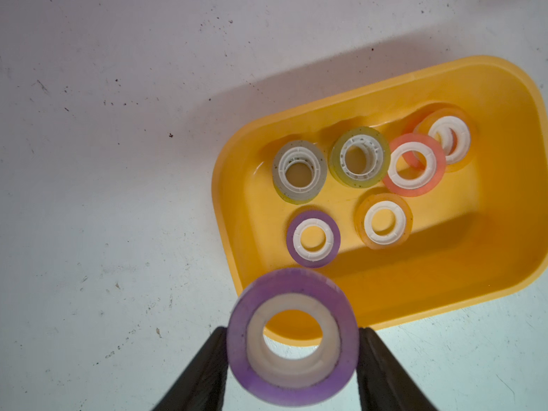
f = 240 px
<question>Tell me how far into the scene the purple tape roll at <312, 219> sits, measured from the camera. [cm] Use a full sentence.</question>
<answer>The distance between the lens and the purple tape roll at <312, 219> is 23.1 cm.</answer>
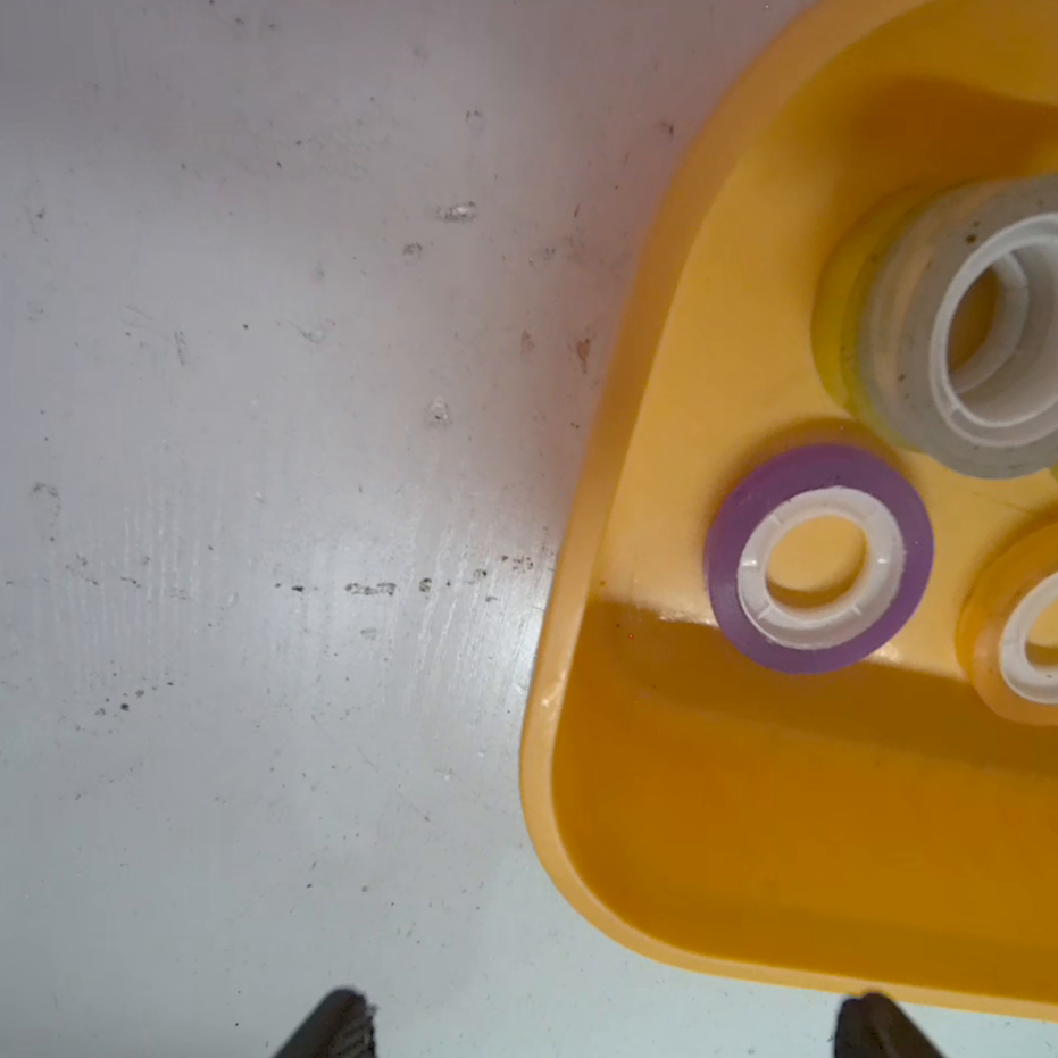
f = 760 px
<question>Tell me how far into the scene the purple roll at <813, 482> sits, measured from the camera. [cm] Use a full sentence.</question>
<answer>The distance between the lens and the purple roll at <813, 482> is 17.1 cm.</answer>
